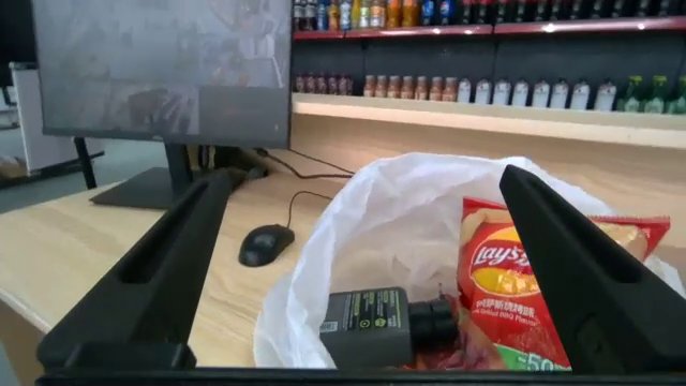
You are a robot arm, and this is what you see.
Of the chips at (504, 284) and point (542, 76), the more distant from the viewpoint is point (542, 76).
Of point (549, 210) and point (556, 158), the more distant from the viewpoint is point (556, 158).
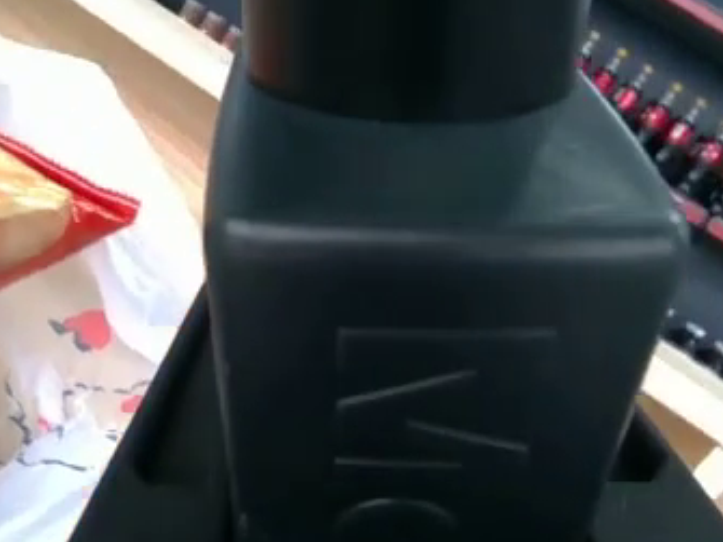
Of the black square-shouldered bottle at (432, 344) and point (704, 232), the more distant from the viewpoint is point (704, 232).
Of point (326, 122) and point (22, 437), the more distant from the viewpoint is point (22, 437).
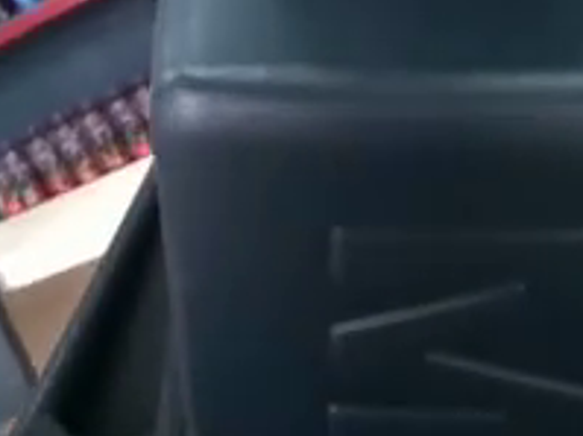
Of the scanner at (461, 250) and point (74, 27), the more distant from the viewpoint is point (74, 27).
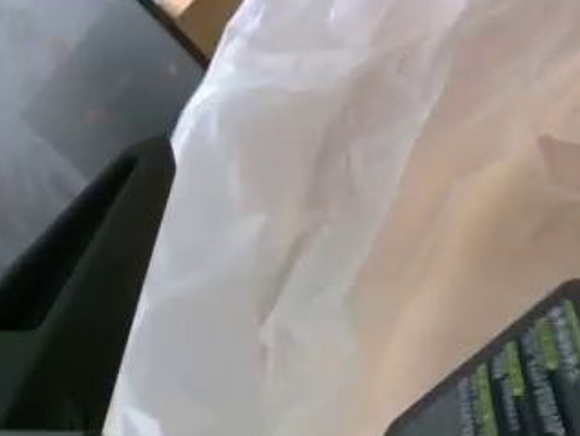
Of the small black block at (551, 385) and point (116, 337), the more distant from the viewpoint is the small black block at (551, 385).
